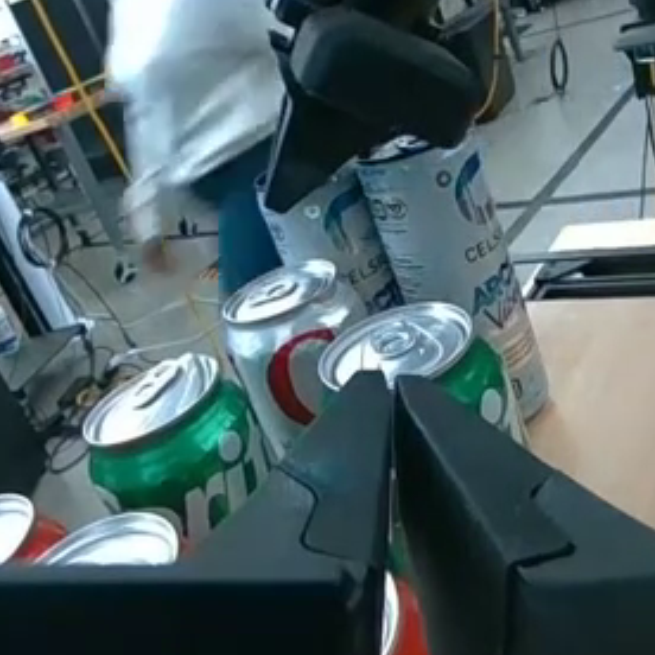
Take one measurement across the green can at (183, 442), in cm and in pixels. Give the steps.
True span ≈ 6.2 cm
Edge pixels: (110, 504), (243, 393)
Span in pixels = √((243 - 110)² + (504 - 393)²) = 173 px
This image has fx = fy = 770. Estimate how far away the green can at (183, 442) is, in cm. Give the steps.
Distance = focal length · true span / span in pixels = 770 · 6.2 / 173 = 27.6 cm
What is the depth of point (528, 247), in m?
2.869
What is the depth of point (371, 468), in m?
0.074
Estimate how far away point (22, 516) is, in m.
0.247
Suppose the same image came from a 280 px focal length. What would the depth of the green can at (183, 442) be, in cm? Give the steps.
Distance = focal length · true span / span in pixels = 280 · 6.2 / 173 = 10.0 cm
